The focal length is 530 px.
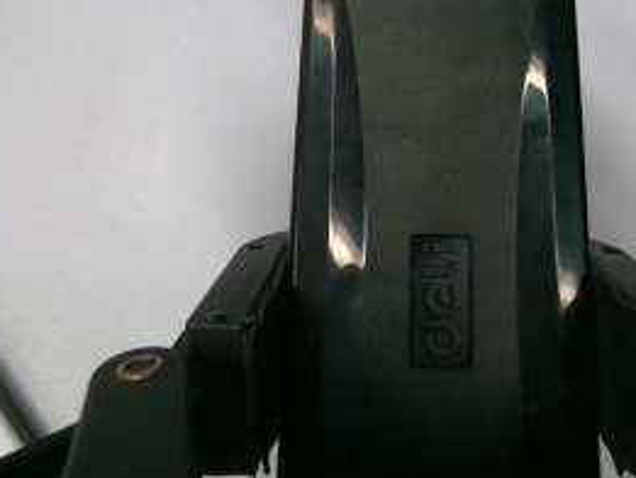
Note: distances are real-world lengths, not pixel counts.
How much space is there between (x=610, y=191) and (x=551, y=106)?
0.262 ft

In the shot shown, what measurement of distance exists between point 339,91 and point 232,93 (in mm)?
91

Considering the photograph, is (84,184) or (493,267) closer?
(493,267)

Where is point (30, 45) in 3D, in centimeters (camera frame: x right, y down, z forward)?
(-9.1, -6.2, 17.8)

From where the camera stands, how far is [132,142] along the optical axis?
16.4cm

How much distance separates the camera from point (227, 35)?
6.71 inches

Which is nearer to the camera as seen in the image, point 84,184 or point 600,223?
point 600,223

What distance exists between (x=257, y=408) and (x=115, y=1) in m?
0.16

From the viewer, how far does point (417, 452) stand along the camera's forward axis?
71 mm

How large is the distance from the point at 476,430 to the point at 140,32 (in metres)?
0.16

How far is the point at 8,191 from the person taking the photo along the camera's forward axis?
0.538ft

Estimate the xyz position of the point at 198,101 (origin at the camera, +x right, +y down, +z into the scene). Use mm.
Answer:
(-36, -42, 165)

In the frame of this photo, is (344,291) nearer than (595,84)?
Yes

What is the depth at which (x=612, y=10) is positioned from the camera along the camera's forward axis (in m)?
0.16

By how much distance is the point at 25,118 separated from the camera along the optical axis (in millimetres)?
171

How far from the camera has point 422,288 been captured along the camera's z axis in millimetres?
75

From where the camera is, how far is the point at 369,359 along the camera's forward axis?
0.07m

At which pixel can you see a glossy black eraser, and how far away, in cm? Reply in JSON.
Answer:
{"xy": [437, 220], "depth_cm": 7.6}
